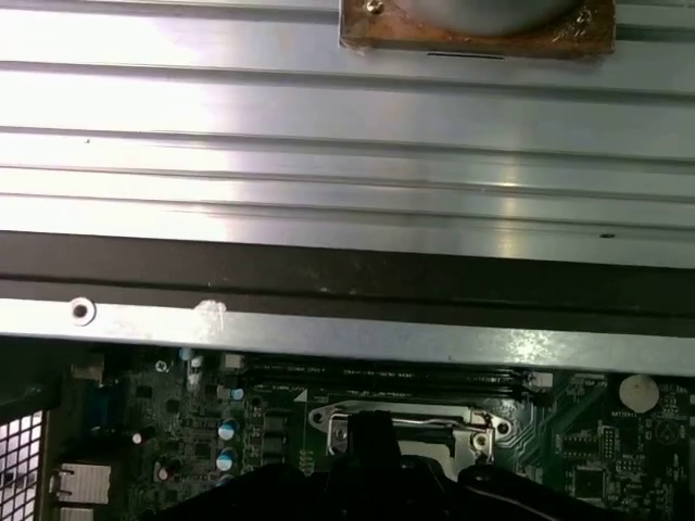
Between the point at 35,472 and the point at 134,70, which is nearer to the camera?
the point at 35,472

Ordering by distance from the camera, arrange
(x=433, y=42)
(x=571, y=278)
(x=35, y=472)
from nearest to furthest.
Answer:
(x=571, y=278), (x=35, y=472), (x=433, y=42)

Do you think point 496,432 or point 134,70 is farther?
point 134,70

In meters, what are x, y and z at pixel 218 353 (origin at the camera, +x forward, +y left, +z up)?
(0.220, 0.065, -0.045)

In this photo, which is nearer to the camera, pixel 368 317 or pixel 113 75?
pixel 368 317

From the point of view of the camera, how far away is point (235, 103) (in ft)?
0.830

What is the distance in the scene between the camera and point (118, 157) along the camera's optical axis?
0.255 meters

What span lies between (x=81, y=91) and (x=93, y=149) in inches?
1.36

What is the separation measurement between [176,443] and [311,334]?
0.601ft

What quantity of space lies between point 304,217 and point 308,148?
4.1cm

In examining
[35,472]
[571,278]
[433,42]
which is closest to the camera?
[571,278]

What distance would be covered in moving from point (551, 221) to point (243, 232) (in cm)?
18.2

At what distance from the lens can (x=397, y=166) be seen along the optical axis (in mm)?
254

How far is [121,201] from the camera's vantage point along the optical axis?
0.837 ft

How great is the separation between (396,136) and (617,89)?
133mm

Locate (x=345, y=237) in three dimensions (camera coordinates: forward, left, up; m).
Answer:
(0.255, 0.000, 0.016)

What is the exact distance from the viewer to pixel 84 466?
0.190 meters

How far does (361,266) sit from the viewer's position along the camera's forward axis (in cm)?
7.3

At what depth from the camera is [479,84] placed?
0.827 feet

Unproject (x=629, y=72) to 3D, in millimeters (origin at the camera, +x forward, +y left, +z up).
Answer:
(251, -167, 114)

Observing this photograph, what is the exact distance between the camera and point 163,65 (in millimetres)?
253

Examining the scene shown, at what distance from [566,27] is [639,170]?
9.4 centimetres

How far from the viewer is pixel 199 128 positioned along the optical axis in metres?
0.253
